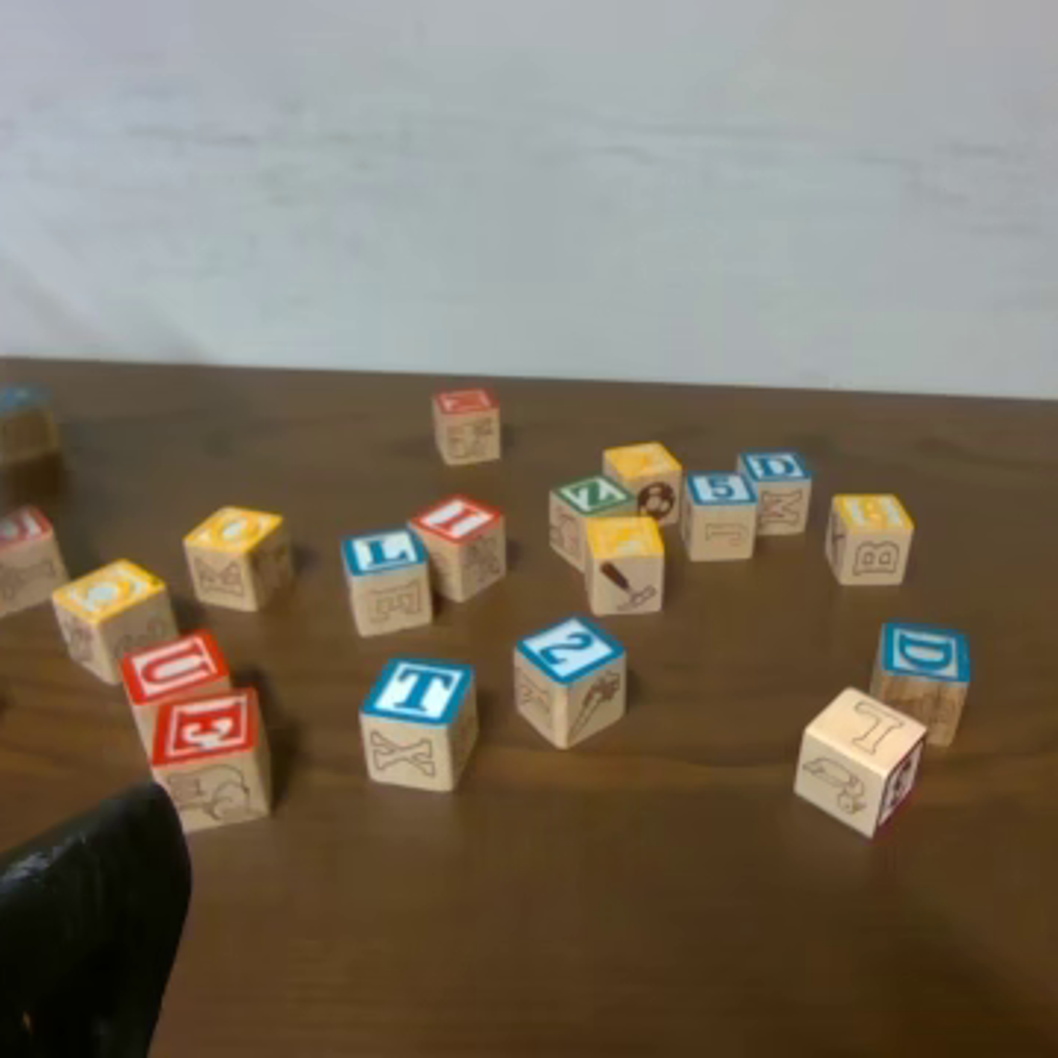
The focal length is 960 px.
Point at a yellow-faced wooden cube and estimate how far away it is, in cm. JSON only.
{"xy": [113, 603], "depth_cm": 34.6}
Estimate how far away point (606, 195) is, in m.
0.566
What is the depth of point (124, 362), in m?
0.612
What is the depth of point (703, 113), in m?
0.544
